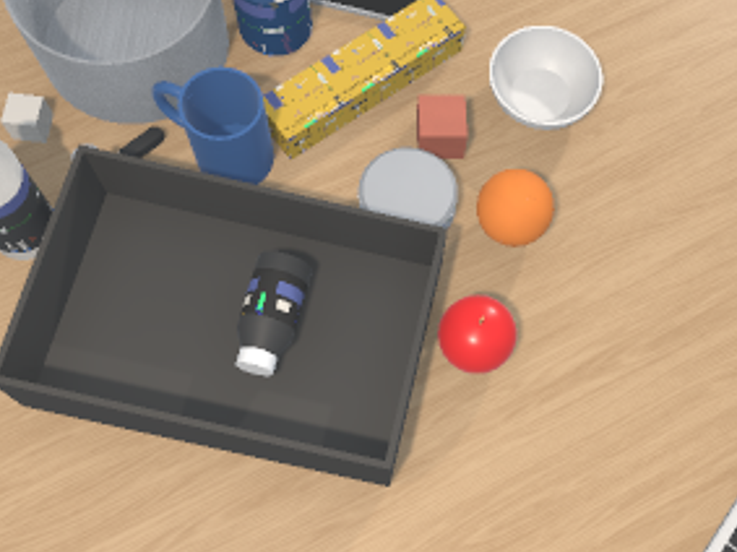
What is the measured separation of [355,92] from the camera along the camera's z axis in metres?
0.876

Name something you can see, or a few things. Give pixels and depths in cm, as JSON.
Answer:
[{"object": "ball", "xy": [514, 207], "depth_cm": 80.6}]

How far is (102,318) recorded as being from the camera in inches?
32.92

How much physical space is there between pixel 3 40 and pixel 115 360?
327 millimetres

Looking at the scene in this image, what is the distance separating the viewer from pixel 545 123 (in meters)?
0.866

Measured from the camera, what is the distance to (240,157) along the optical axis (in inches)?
32.76

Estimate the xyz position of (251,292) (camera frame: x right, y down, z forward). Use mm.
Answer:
(-93, 14, 803)

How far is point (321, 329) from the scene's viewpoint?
2.726 feet

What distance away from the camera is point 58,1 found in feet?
3.102

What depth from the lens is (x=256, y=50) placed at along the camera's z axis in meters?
0.928

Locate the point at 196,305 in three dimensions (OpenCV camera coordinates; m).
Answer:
(-0.142, 0.026, 0.840)

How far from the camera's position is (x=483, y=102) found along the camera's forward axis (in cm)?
91.6
